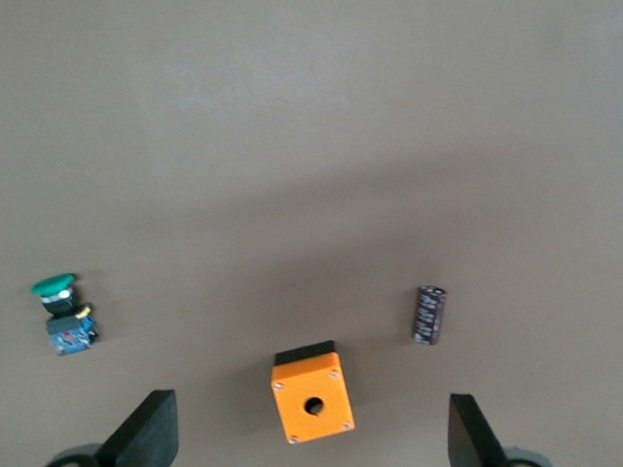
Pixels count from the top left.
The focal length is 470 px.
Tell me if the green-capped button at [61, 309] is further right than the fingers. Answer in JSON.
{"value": false}
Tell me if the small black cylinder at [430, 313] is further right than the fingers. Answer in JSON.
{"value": true}
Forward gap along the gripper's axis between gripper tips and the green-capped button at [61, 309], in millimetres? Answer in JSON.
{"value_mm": 301}
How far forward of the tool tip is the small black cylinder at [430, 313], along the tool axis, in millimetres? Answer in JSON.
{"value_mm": 353}
